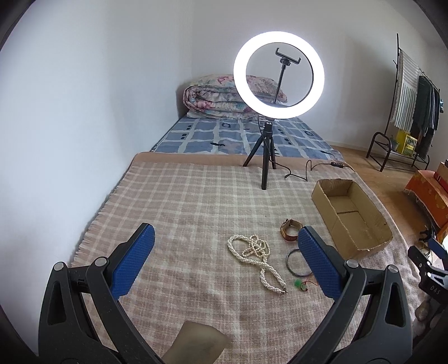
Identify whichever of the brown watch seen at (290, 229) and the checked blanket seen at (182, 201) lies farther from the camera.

the checked blanket

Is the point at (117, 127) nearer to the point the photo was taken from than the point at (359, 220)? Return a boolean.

false

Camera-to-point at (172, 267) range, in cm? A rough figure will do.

Roughly 30 centimeters.

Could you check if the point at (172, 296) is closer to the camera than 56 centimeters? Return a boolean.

true

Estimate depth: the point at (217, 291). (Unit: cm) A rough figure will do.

Maybe 27 centimeters.

